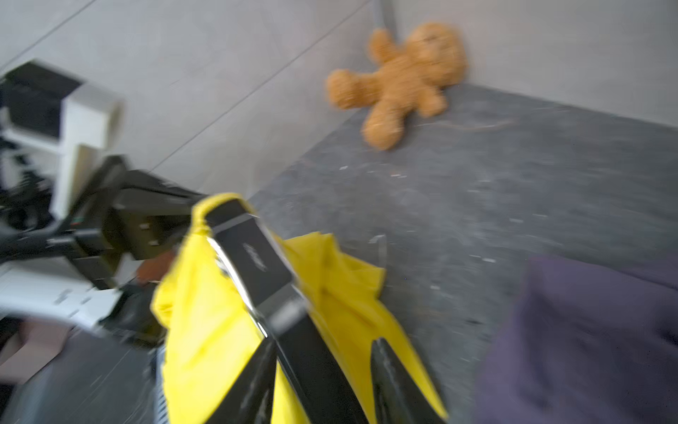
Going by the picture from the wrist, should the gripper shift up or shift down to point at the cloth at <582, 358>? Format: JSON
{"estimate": "down"}

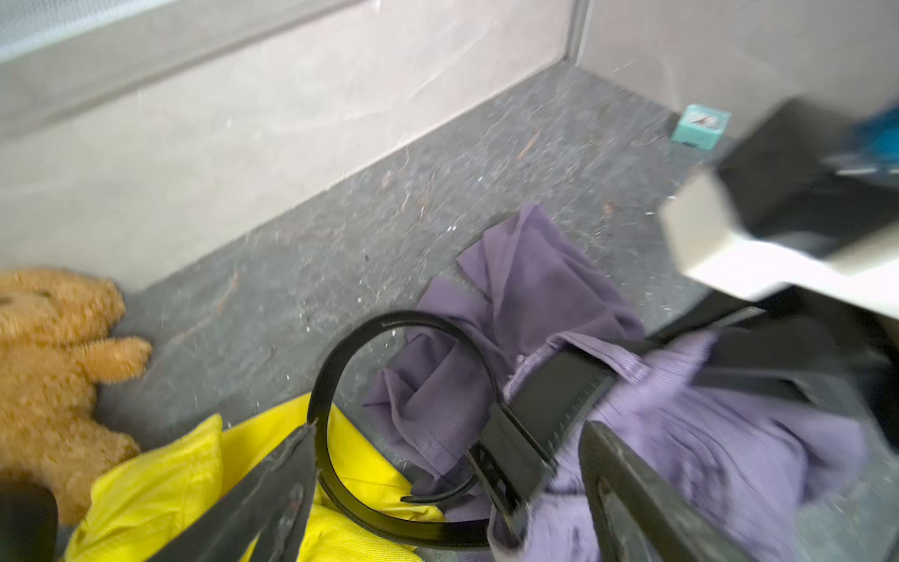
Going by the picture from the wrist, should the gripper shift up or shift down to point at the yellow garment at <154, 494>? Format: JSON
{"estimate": "down"}

